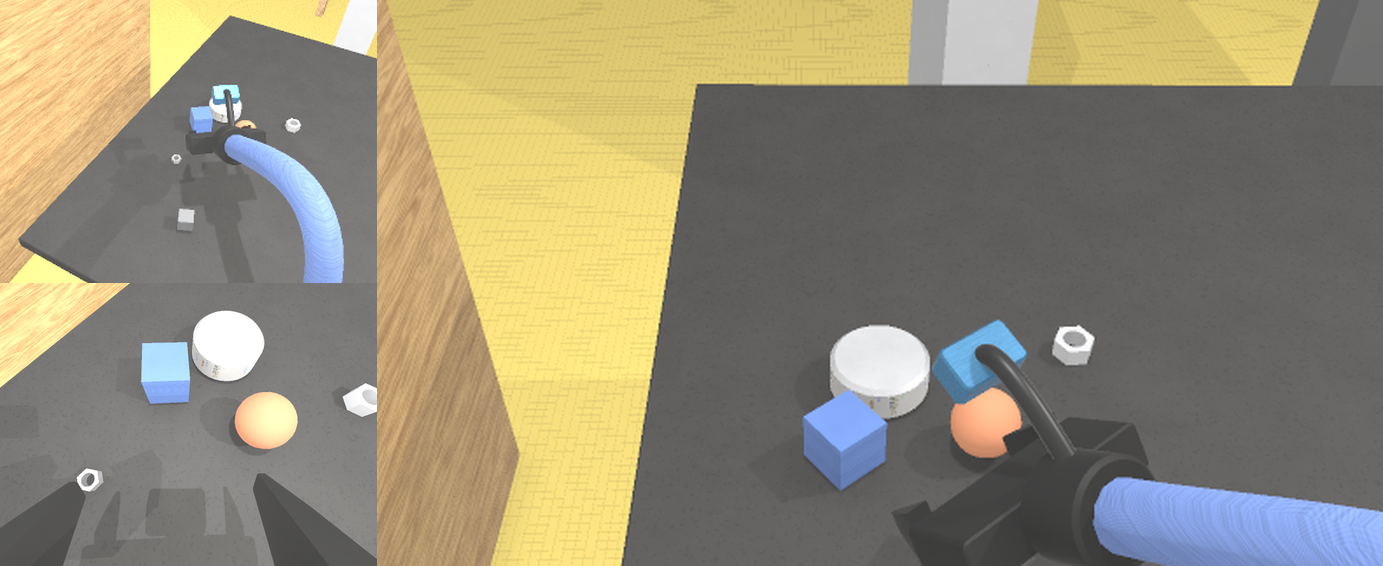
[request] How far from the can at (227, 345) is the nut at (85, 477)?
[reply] 0.206 m
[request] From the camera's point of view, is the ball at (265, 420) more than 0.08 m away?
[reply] yes
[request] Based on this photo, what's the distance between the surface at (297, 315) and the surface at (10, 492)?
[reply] 0.428 m
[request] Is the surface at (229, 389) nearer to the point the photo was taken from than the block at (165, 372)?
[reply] no
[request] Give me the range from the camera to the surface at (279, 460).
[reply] 0.184 m
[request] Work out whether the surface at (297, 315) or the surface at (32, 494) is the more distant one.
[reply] the surface at (297, 315)
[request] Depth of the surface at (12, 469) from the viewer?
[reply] 0.170 m
